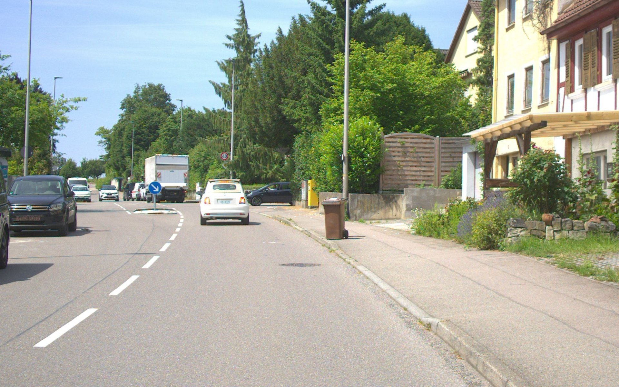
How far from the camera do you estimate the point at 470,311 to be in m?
11.9

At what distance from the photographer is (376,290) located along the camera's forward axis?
15.1 m

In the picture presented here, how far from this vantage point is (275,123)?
5408cm

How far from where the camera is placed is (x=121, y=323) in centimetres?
1167

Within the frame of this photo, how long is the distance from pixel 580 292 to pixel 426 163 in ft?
79.9

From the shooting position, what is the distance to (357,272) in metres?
17.9

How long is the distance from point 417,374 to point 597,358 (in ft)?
4.51

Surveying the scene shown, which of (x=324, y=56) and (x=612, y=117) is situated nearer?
(x=612, y=117)

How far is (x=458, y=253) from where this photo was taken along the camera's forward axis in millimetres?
19293

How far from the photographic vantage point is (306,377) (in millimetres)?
8578

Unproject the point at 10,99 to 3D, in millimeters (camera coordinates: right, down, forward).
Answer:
(-14703, -4416, 54726)

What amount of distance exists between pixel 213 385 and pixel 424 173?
29.2 m

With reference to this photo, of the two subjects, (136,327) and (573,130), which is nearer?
(136,327)

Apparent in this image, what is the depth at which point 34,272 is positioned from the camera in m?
18.1

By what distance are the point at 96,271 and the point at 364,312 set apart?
6.96 metres

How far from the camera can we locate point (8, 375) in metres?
8.53

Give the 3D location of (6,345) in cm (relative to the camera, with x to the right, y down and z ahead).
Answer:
(-275, 141, 1010)

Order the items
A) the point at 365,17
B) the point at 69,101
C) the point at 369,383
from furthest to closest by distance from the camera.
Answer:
the point at 69,101, the point at 365,17, the point at 369,383

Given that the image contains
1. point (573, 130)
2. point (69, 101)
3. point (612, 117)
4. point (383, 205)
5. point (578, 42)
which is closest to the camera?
point (612, 117)

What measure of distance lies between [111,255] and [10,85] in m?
34.6

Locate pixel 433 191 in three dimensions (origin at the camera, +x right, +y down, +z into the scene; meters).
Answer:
(4.15, 0.07, 36.45)

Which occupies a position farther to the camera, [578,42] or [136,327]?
[578,42]

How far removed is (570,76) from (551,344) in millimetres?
18347
